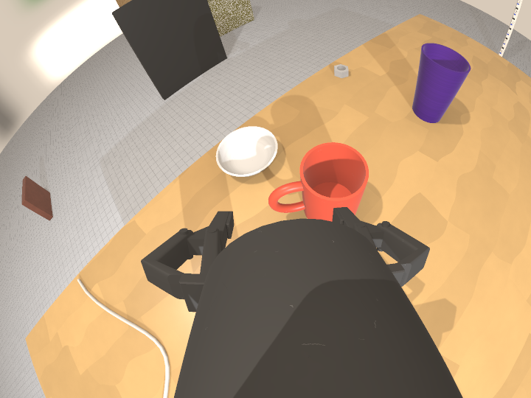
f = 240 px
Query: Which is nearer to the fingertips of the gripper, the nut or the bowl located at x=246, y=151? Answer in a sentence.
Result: Of the nut and the bowl, the one closer to the gripper's fingertips is the bowl.
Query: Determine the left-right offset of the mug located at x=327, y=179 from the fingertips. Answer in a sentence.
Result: Relative to the jaws, the side-to-side position of the mug located at x=327, y=179 is 2.6 inches right.
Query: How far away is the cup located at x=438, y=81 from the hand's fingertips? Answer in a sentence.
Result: Right now, the cup located at x=438, y=81 is 11.5 inches from the gripper tips.
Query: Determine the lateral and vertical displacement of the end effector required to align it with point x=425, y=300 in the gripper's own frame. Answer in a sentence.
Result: Lining the jaws up with point x=425, y=300 requires a translation of 6.5 inches right and 4.7 inches down.
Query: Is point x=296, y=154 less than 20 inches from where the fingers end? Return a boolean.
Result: true
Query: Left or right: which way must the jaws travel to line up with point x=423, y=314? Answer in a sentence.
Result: Point x=423, y=314 lies to the gripper's right.
